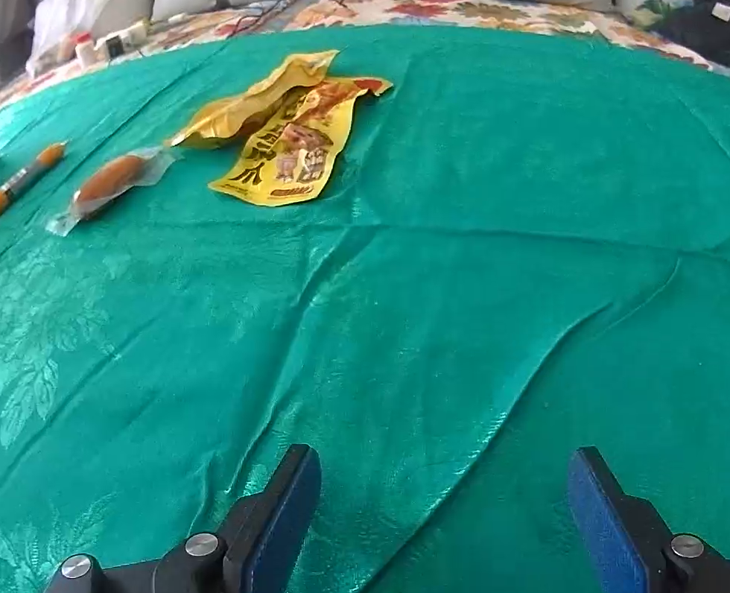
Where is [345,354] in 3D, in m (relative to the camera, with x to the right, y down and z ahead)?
(-0.007, 0.020, 0.157)

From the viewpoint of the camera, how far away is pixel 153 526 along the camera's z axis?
0.120 metres

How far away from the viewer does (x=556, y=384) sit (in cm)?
14.0

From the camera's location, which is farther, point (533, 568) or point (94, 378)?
point (94, 378)

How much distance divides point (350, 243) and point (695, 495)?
165 millimetres

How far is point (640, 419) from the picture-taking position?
126 millimetres

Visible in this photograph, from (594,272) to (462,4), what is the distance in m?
0.961

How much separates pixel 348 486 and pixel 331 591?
3.2cm

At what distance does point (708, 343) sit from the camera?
14.1 centimetres

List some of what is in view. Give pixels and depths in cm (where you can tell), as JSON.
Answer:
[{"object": "plastic bag", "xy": [65, 13]}, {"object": "stick", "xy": [24, 180]}, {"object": "yellow packets", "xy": [289, 139], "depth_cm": 24.0}, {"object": "wrapped sausage", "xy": [110, 180], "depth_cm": 24.2}]

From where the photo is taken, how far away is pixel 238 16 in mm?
938

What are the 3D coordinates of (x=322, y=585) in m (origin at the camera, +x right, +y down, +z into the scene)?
(-0.014, 0.077, 0.105)

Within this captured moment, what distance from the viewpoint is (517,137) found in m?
0.253

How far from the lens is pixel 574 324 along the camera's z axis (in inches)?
6.11

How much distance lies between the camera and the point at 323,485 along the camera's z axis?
0.126 meters

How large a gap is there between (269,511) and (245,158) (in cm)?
21.7

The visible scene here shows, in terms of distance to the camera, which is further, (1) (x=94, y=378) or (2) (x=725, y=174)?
(2) (x=725, y=174)

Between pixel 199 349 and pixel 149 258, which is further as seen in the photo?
pixel 149 258
